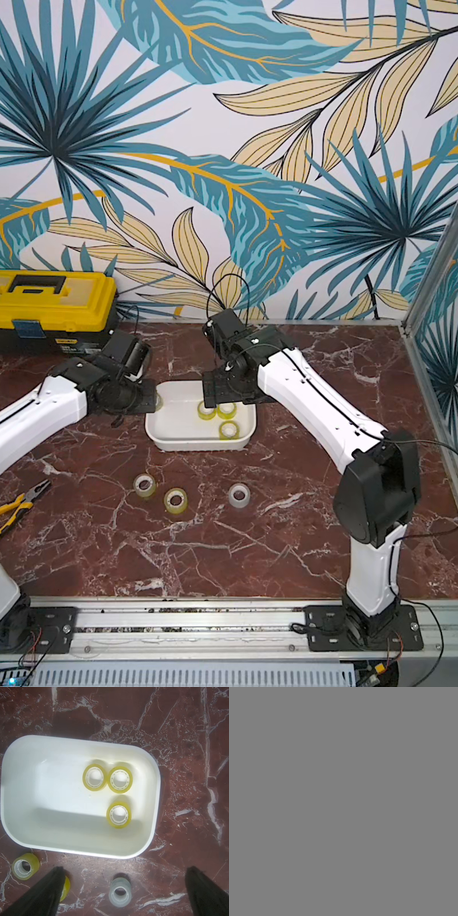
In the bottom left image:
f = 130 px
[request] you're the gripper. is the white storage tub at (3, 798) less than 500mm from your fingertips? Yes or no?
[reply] Yes.
